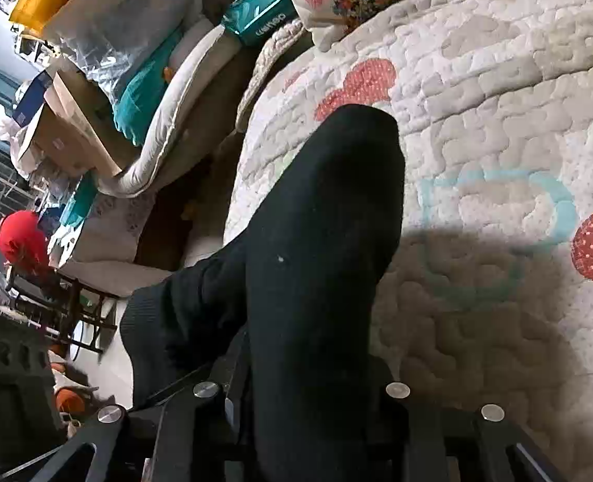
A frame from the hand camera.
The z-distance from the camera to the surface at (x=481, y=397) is 12.4cm.
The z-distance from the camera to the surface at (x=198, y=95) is 47.8cm.
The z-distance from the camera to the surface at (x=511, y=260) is 14.0cm.
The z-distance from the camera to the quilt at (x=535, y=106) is 14.8cm.
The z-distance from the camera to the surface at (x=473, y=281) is 15.3cm.
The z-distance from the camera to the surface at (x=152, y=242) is 115.9cm.
